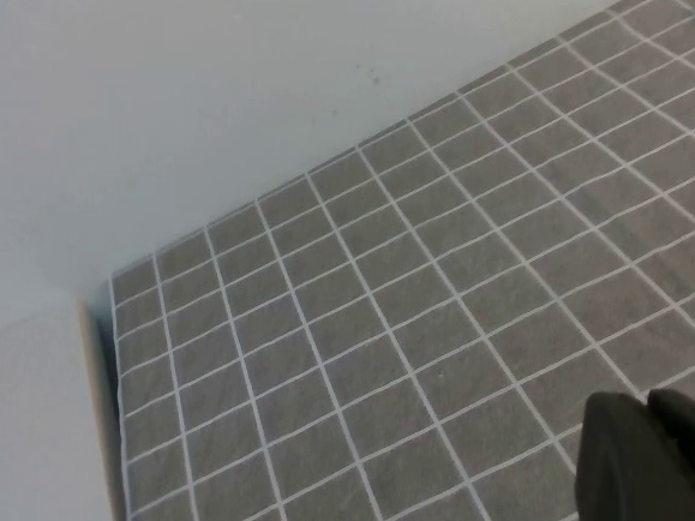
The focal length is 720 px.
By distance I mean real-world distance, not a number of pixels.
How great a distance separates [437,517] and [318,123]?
348mm

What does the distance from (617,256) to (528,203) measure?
3.19 inches

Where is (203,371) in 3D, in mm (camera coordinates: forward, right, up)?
(509, -101, -78)

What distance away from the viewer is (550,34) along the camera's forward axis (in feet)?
2.084

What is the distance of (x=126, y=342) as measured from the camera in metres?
0.560

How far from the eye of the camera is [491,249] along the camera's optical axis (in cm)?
49.3

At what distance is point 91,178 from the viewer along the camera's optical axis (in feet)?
1.854

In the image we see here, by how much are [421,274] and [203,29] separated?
9.17 inches

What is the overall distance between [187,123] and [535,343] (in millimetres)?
313

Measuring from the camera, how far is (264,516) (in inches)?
16.15

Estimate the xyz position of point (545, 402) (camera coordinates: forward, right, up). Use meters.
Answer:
(0.397, 0.108, -0.078)

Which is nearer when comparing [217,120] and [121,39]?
[121,39]

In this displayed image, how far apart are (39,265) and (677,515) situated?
59.8 centimetres

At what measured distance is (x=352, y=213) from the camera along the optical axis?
1.879ft

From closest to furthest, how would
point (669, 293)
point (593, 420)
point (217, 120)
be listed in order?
1. point (593, 420)
2. point (669, 293)
3. point (217, 120)

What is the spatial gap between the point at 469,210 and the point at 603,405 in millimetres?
429

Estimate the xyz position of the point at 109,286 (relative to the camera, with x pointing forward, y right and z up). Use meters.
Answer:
(0.620, -0.202, -0.022)

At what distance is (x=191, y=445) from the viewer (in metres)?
0.465

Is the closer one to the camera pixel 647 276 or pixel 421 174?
pixel 647 276

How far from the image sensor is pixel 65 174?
55.5 centimetres

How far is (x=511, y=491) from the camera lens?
1.212 feet

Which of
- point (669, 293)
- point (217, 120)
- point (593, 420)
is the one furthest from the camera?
point (217, 120)

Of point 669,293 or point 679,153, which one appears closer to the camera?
point 669,293
